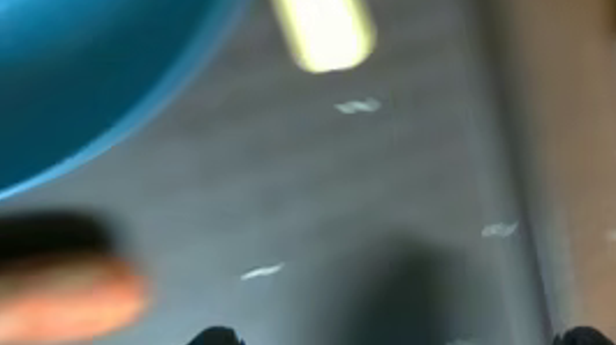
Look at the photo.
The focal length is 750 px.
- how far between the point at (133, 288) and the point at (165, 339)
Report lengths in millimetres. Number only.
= 35
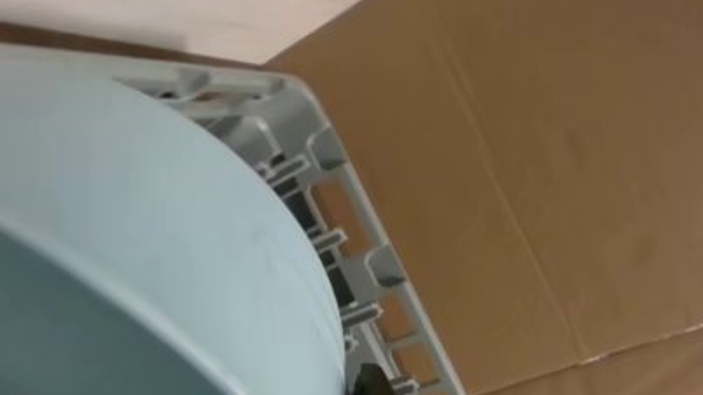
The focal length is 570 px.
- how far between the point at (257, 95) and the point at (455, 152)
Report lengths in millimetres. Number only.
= 239
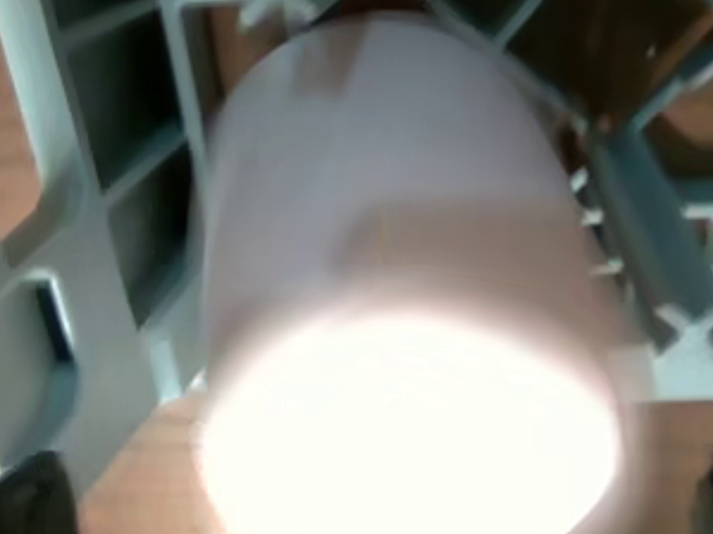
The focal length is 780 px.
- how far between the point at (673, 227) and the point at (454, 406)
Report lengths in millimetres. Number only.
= 54
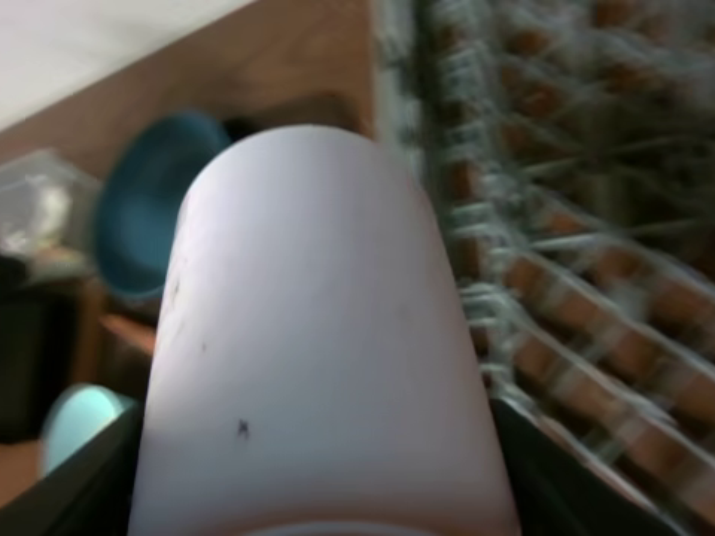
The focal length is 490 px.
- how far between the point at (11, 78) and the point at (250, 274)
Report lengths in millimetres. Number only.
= 843
